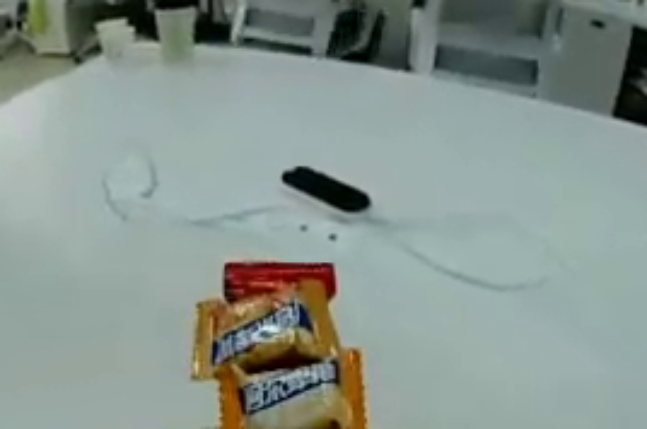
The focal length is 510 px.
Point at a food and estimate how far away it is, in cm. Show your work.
Pixel: (278, 328)
Edges: (197, 341), (330, 317)
Apparent size = √((330 - 197)² + (341 - 317)²) = 135 px
Real size ≈ 3.8 cm
Distance = focal length · real size / apparent size = 510 · 3.8 / 135 = 14.4 cm
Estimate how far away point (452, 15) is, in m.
1.591
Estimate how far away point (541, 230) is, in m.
0.549
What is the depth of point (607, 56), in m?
2.171
